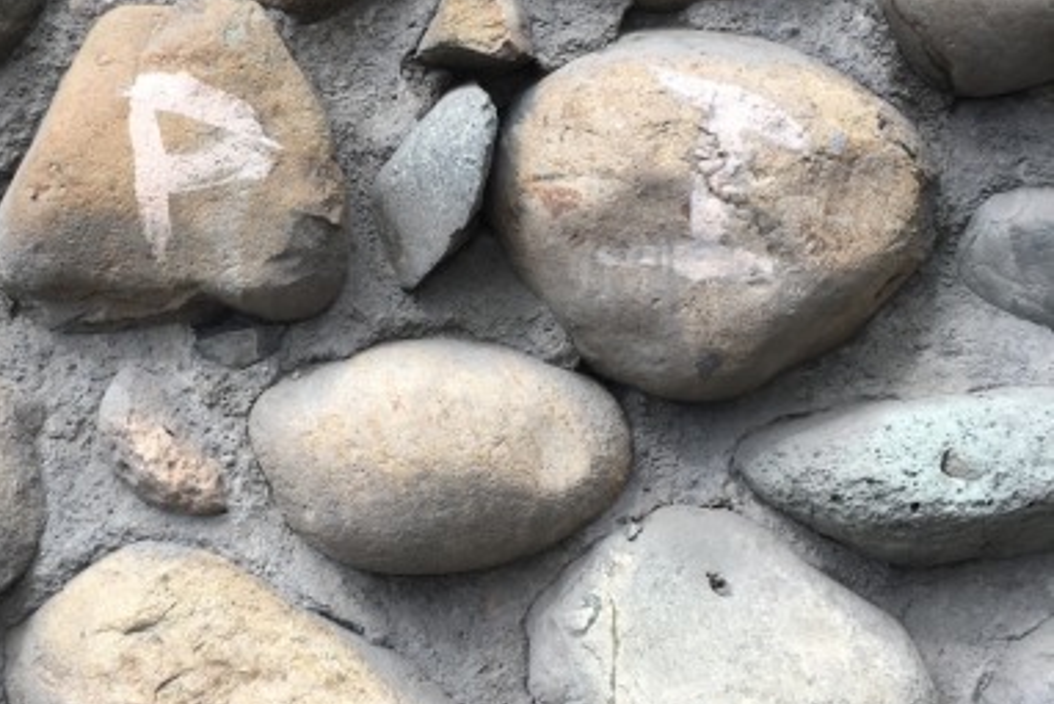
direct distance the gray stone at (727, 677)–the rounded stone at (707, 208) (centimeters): 19.8
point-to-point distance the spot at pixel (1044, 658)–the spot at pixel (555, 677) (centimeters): 20.7
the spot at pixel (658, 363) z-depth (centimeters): 85.9
